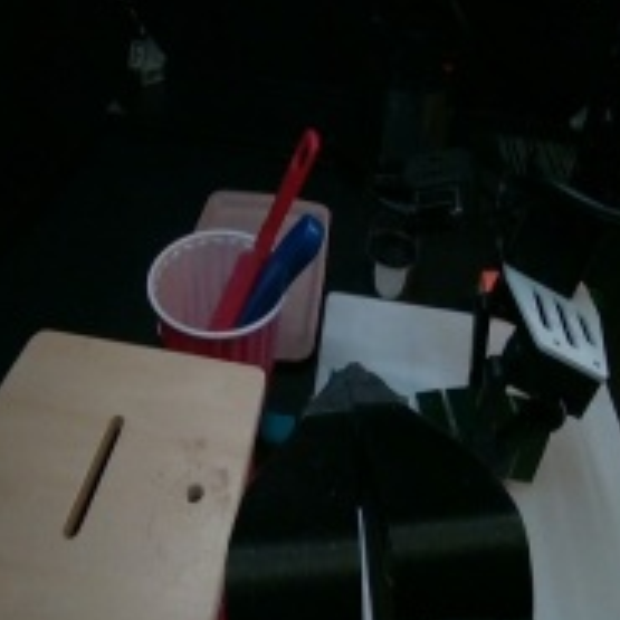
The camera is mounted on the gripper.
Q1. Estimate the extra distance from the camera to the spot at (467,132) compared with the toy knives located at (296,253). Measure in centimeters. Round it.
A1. roughly 46 centimeters

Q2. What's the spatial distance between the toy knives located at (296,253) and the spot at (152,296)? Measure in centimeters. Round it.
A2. roughly 10 centimeters

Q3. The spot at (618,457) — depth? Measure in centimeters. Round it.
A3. roughly 41 centimeters

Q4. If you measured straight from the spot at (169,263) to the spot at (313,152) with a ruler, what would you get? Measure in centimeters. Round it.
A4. roughly 12 centimeters

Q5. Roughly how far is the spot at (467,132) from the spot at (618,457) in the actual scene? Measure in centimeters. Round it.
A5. roughly 49 centimeters

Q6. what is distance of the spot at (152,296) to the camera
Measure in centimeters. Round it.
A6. roughly 35 centimeters

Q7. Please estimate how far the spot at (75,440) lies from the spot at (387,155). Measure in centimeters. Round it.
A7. roughly 52 centimeters

